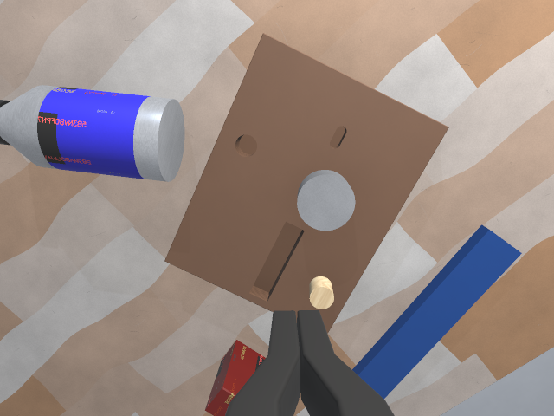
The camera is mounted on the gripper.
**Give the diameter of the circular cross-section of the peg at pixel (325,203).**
4 centimetres.

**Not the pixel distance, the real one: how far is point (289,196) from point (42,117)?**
16 centimetres.

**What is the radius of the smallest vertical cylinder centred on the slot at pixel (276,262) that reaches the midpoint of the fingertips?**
3 centimetres.

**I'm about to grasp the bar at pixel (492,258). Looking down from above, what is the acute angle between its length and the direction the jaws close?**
55 deg.

